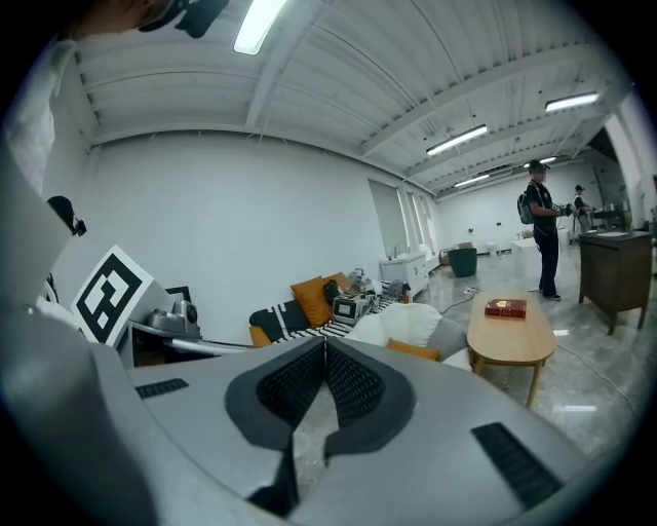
The 3D distance between the spot at [240, 217] and the spot at [213, 191] comes to 0.41 m.
Of the spot at [401, 324] and the spot at [375, 273], the camera is closer to the spot at [401, 324].
From where the picture was taken, the spot at [315, 173] is about 2.11 m away.
